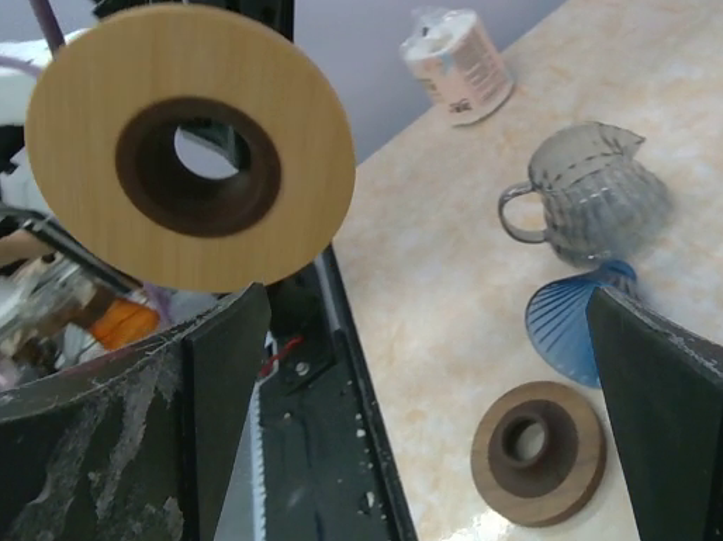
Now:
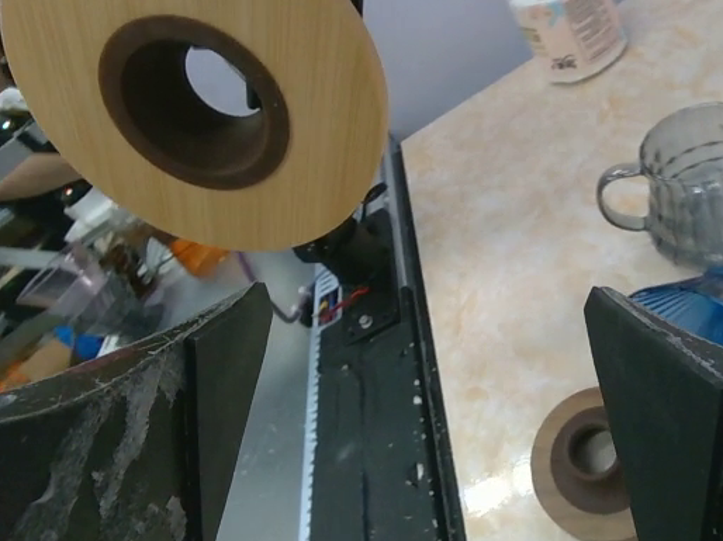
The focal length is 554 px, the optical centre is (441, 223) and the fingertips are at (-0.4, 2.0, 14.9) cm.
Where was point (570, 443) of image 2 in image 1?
[503, 439]
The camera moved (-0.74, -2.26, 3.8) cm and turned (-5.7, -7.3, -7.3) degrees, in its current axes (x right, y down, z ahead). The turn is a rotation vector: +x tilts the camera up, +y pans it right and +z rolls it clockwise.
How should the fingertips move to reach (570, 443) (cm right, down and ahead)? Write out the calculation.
Same point in image 1: (503, 439)
Lens distortion: small
Without the rotation = (503, 439) rotated by (5.7, 7.3, 7.3) degrees = (548, 392)
Parallax in y = 392 - 443 = -51 px
Pixels from centre = 392 - 223 = 169 px
Depth = (focal length · move down - pixels from centre · move ahead) / parallax = (554 · (-2.26) - 169 · 3.8) / (-51) = (-1252.04 - 642.2) / (-51) = -1894.24 / (-51) = 37.1 cm
Right of the camera ≈ 8.7 cm
Down from the camera ≈ 14.9 cm
Offset = (right, down, depth) - fingertips = (8.7, 14.9, 37.1) - (-0.4, 2.0, 14.9) = (9.1, 12.9, 22.2) cm
Is that point where the fingertips would close? no
